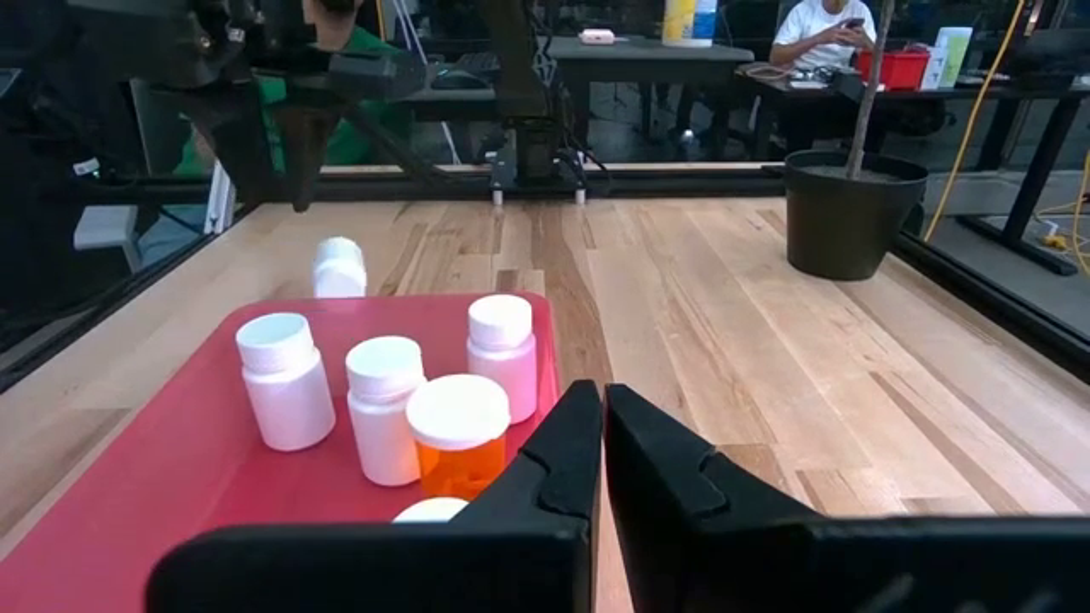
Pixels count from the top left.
Operator: Cutting the photo along a vertical line between the white cap near column 455, row 411 and the pill bottle near column 281, row 356, which half, right or left, would the white cap near column 455, row 411 end up in?
A) left
B) right
Robot: B) right
Operator: Is it accurate to tell a viewer of this photo that the white cap near column 455, row 411 sits on the left side of the pill bottle near column 281, row 356?
A) yes
B) no
Robot: B) no
